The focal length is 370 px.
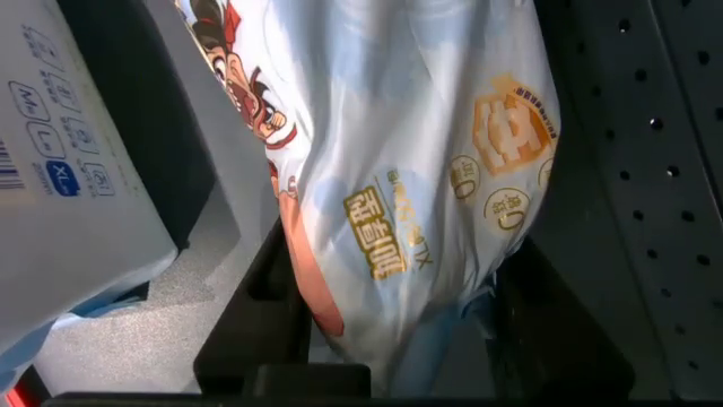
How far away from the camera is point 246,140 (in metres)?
0.164

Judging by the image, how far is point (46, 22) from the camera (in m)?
0.123

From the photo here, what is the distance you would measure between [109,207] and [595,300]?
0.244m

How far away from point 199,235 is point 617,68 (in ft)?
0.689

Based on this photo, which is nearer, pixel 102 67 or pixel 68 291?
pixel 68 291

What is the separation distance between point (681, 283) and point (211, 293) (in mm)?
238

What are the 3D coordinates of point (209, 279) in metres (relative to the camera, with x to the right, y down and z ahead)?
(-0.067, 0.034, 0.163)

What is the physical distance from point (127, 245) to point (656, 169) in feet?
0.763

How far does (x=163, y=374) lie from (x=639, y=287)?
0.253 m

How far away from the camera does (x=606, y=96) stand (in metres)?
0.185

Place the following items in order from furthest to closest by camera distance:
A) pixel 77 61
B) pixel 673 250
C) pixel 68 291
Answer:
pixel 673 250, pixel 77 61, pixel 68 291

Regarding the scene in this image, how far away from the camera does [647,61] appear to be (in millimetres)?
164

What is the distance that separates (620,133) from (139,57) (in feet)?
0.753

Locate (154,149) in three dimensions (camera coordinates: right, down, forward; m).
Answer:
(-0.089, -0.023, 0.157)

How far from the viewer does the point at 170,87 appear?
15.6 cm

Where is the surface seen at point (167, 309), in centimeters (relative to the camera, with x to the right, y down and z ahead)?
(-8.4, 4.5, 15.8)

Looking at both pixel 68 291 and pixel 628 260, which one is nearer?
pixel 68 291

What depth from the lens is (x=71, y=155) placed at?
10.5 centimetres

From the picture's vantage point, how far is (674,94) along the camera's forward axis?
0.161m

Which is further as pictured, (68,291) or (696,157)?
(696,157)

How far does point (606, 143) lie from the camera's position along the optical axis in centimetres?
19.5

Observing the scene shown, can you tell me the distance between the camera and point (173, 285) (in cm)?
15.9

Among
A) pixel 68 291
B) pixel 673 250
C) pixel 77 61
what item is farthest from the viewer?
pixel 673 250
